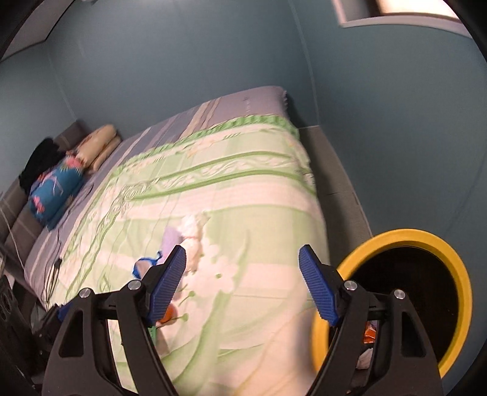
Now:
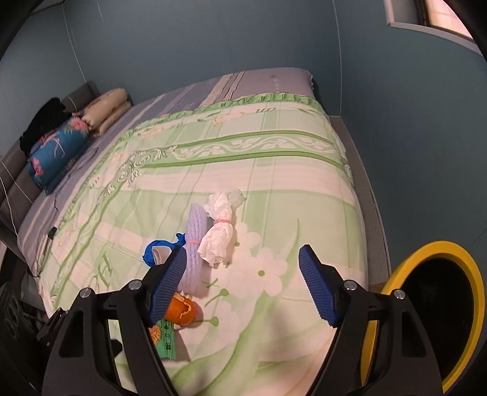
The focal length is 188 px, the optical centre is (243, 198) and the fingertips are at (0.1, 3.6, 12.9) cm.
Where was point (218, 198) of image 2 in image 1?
[188, 220]
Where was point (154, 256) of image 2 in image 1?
[138, 270]
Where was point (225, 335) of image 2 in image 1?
[192, 328]
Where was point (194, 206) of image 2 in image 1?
[168, 228]
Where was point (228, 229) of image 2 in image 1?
[194, 243]
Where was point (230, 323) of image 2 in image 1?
[196, 318]
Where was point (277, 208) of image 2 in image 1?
[233, 222]
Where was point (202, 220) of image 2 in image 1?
[174, 239]
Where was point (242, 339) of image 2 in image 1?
[205, 330]
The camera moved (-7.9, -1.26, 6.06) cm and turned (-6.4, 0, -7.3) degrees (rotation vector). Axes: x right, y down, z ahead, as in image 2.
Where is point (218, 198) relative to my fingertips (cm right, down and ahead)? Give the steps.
In image 1: (188, 220)
Lens distortion: too large to triangulate
Depth ≈ 34.2 cm
Right of the camera = (x - centre x) * depth / focal length = (218 - 243) * 34.2 / 188 = -4.5 cm
Down from the camera = (y - centre y) * depth / focal length = (198 - 198) * 34.2 / 188 = 0.0 cm
Offset = (right, down, depth) - fingertips = (-4.5, 0.0, 34.2) - (0.1, 3.6, 12.9) = (-4.6, -3.6, 21.3) cm
Between the fingers? no
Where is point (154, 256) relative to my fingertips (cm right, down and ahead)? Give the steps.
In image 1: (138, 270)
Lens distortion: too large to triangulate
Depth ≈ 24.3 cm
Right of the camera ≈ -13.0 cm
Down from the camera ≈ 8.6 cm
Offset = (right, down, depth) - fingertips = (-13.0, 8.6, 24.3) - (0.1, 3.6, 12.9) = (-13.1, 5.0, 11.4) cm
Between the fingers? no
